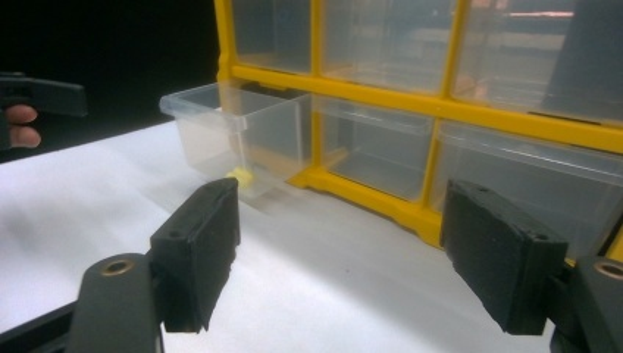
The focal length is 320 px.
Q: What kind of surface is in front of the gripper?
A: A flat white surface
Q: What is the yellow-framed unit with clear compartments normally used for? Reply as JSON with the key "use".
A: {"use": "storing small items"}
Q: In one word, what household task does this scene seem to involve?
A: Organizing
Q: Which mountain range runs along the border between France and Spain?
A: The Pyrenees
Q: How far into the scene is the closed drawers located at (375, 150), counting from the camera? A rough figure will do. Spell it out.
A: twenty-nine centimetres
